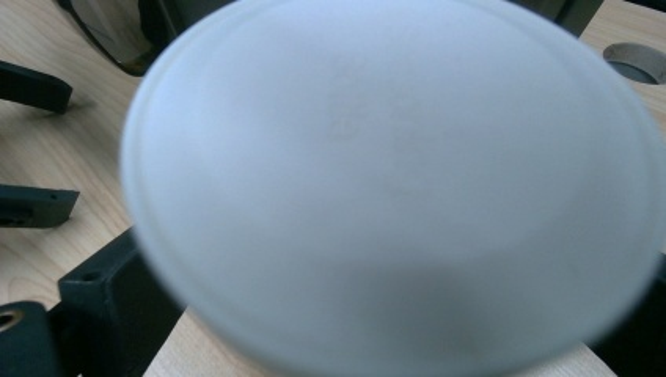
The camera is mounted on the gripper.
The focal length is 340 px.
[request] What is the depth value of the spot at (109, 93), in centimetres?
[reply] The camera is 23 cm from the spot at (109, 93).
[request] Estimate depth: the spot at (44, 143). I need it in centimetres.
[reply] It's roughly 20 cm from the lens.
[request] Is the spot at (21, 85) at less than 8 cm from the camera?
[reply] No
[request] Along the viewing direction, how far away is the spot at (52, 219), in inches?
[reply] I'd say 6 in.
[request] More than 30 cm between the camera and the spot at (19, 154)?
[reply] No
